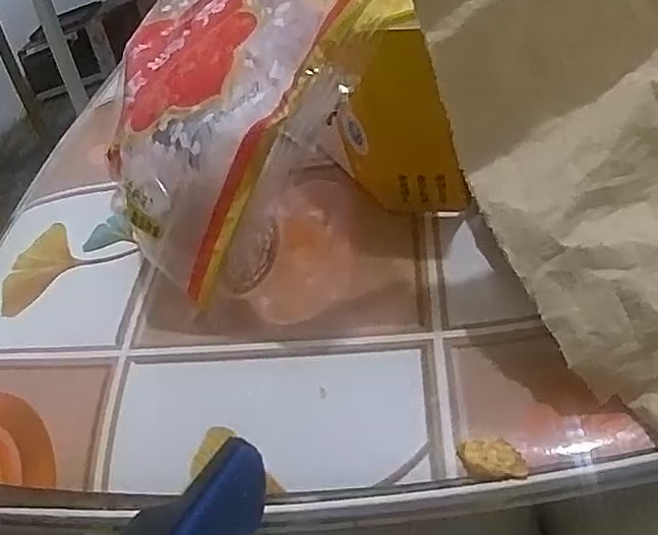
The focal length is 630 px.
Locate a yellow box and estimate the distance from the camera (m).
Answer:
(404, 121), 0.204 m

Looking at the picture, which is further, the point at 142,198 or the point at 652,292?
the point at 142,198

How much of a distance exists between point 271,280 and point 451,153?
7.5 cm

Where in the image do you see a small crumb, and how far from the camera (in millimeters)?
(490, 459), 151 millimeters

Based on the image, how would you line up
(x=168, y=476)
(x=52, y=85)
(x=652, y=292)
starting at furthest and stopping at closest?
(x=52, y=85) > (x=168, y=476) > (x=652, y=292)

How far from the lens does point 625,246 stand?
14.7 centimetres

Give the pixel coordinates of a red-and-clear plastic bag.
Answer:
[211,101]

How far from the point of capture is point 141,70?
0.210 metres

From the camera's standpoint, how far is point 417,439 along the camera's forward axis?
6.34 inches

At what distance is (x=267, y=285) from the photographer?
213 millimetres

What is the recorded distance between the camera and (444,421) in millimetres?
163

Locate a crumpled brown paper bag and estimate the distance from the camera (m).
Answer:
[617,152], 0.156 m

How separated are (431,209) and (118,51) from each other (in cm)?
180.8

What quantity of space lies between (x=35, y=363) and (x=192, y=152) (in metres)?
0.100

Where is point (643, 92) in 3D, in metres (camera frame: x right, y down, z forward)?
(0.087, -0.051, 0.157)

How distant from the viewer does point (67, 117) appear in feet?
5.476

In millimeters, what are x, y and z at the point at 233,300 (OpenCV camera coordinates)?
(-33, 11, 209)

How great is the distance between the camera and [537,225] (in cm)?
15.8

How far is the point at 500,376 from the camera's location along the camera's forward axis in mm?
168

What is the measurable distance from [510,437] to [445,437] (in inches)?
0.67

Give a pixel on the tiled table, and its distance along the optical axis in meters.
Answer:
(272, 375), 0.185 meters
